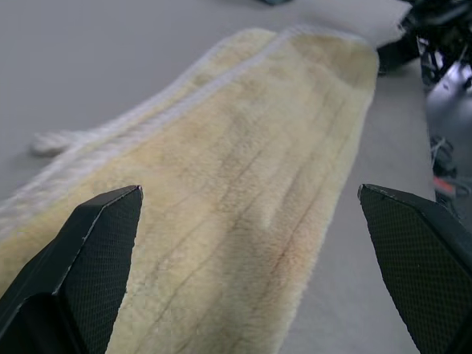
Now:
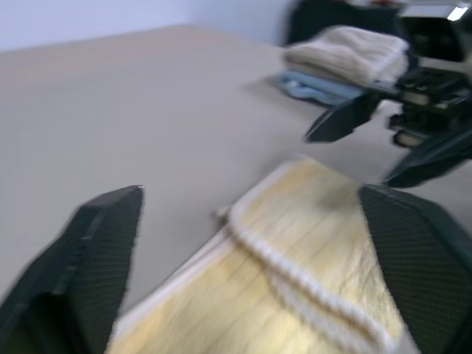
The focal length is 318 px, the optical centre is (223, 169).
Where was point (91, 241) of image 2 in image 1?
on the gripper
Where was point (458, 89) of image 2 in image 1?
out of view
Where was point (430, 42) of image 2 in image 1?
moved
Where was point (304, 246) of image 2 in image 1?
[218, 151]
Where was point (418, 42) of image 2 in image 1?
moved
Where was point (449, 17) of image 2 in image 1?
out of view
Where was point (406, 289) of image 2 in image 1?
on the gripper
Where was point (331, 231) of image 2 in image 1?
[251, 133]
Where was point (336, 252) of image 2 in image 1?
[258, 158]
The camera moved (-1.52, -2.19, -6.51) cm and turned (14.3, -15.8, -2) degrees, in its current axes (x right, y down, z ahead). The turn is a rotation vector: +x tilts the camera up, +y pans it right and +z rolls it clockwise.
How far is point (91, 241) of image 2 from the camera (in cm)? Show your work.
Same point in image 1: it moves with the camera, so can't triangulate
Depth ≈ 6.6 cm
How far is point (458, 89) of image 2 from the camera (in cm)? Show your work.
Same point in image 1: out of view, so can't triangulate
Depth ≈ 21.1 cm
